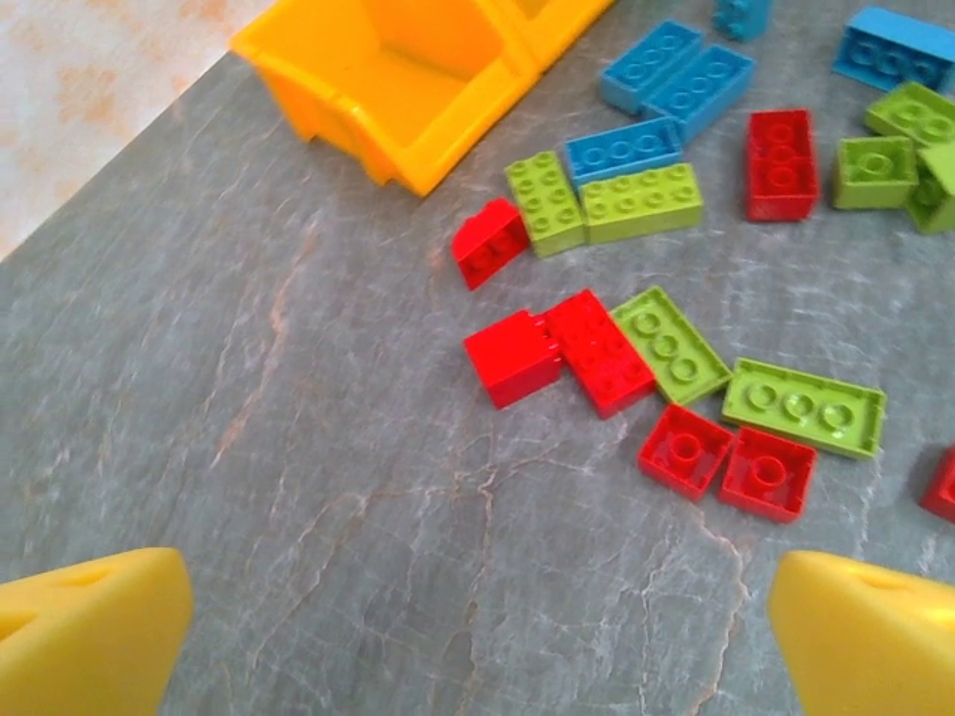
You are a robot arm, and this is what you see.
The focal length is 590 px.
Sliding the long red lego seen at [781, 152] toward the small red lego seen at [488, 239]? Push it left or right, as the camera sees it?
Left.
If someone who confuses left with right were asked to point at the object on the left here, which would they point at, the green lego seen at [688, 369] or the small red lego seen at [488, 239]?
The green lego.
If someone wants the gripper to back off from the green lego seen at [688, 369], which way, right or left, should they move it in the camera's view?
Left.
